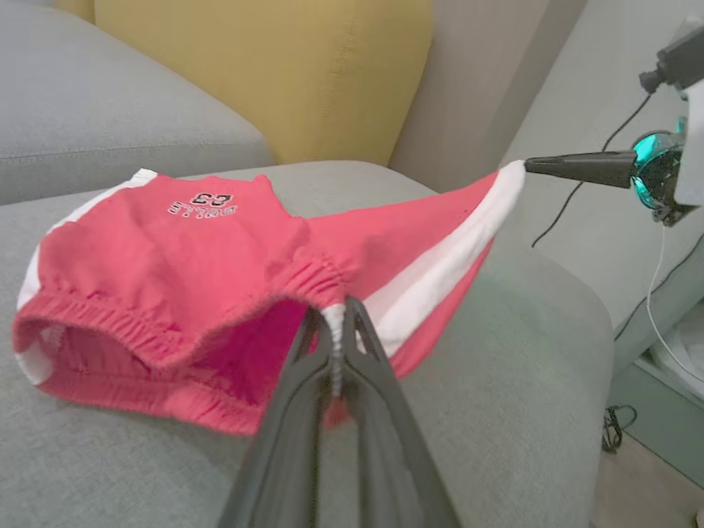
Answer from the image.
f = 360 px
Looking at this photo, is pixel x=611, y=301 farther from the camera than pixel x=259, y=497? Yes.
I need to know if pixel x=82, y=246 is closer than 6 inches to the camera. No.
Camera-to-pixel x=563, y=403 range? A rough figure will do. Roughly 12 inches.
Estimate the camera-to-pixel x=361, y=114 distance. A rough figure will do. Roughly 30 inches.
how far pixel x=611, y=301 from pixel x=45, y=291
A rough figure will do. Roughly 46 inches.
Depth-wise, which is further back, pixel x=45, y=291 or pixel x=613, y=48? Pixel x=613, y=48.
